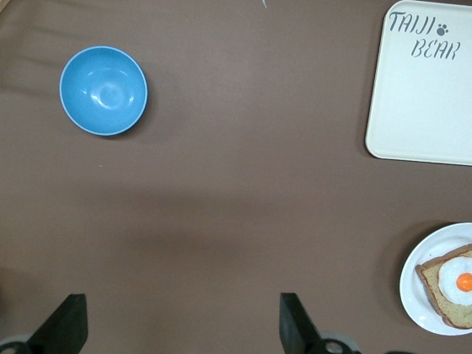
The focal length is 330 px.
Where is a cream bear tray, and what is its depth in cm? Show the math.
Pixel: (420, 117)
Opposite edges: (418, 160), (429, 3)
Span in pixels = √((429 - 418)² + (160 - 3)²) = 157 px
Real span ≈ 26.5 cm
Depth = focal length · real span / span in pixels = 330 · 26.5 / 157 = 55.7 cm
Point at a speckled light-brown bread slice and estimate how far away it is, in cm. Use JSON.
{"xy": [456, 315], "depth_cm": 57.5}
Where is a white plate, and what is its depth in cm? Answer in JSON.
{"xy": [452, 236], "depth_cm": 59.2}
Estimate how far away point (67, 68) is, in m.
0.492
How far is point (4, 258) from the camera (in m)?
0.590
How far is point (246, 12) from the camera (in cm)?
53.8
